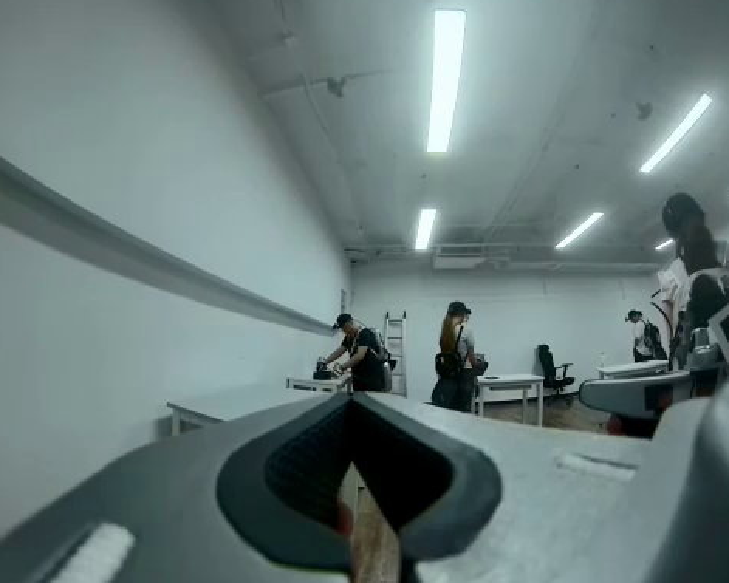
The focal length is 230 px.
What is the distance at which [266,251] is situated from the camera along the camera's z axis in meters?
1.749

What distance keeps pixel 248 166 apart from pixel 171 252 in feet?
3.077

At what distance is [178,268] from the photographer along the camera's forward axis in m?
1.069

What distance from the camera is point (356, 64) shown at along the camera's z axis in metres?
1.413

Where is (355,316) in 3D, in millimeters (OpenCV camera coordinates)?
(-187, 512, 4777)

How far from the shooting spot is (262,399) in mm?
1308

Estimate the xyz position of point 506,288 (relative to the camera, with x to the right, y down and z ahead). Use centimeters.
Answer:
(296.3, -3.6, 451.2)

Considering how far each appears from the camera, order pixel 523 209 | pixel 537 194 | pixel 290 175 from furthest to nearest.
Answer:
pixel 523 209 > pixel 537 194 > pixel 290 175

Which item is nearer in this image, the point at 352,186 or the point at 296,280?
the point at 296,280

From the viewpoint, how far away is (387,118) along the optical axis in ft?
6.488

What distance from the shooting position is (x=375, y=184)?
2.986 m

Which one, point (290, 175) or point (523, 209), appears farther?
point (523, 209)

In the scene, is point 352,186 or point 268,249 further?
point 352,186

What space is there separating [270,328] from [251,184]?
1262 millimetres

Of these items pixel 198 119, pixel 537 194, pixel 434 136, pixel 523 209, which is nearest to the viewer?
pixel 198 119

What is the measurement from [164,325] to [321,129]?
6.922 feet

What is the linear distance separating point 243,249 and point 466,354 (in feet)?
6.897

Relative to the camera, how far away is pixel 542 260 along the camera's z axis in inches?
166.68

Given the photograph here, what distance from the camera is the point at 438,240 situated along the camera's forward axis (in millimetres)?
4412

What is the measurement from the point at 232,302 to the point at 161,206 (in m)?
0.874

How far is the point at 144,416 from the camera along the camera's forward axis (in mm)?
787

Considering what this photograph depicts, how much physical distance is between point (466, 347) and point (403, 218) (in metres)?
2.444

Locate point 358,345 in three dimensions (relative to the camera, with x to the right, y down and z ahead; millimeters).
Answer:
(-66, 613, 2607)
